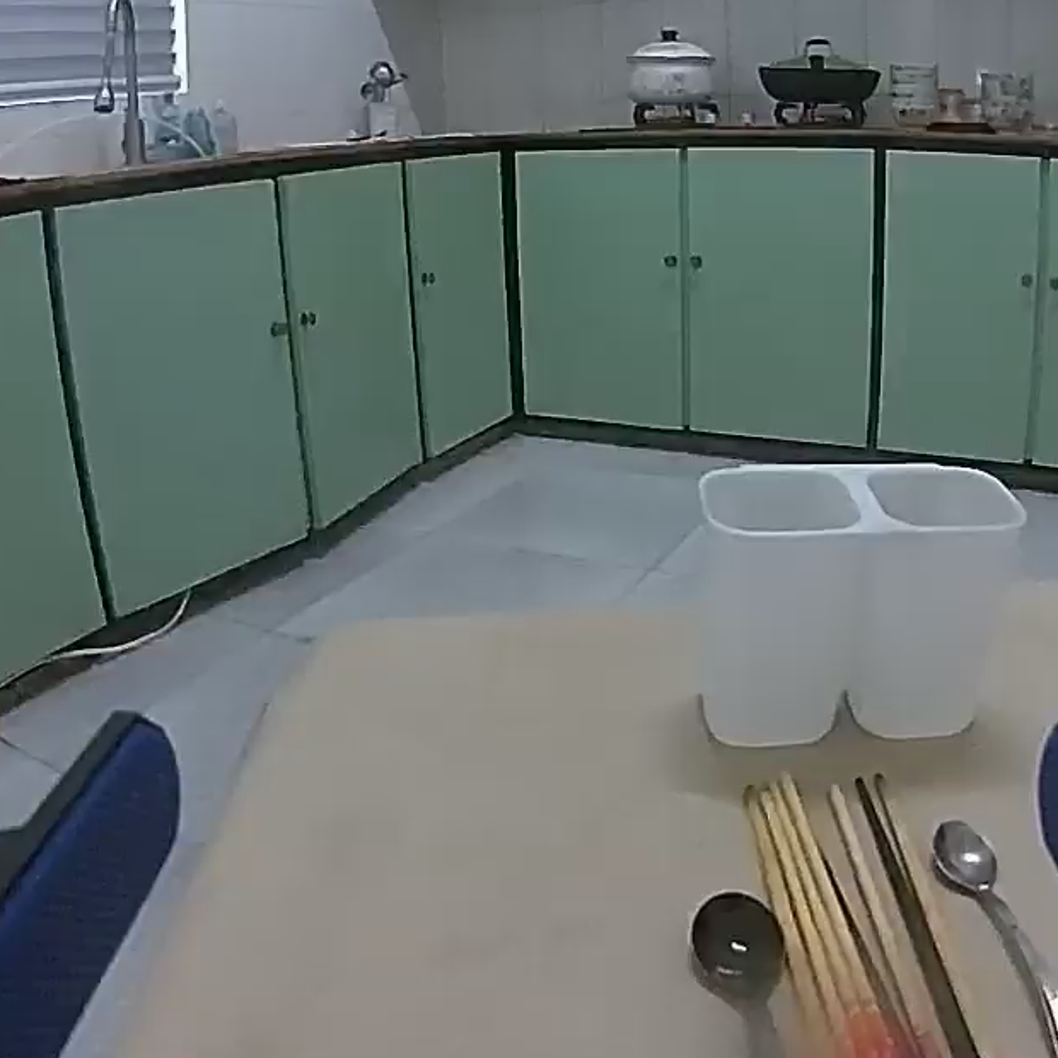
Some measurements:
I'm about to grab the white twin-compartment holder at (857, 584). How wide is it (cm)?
14.1 centimeters

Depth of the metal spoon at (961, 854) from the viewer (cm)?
40.1 centimeters

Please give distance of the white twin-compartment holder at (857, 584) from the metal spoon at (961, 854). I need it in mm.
130 millimeters

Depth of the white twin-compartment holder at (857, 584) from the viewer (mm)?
459 millimeters

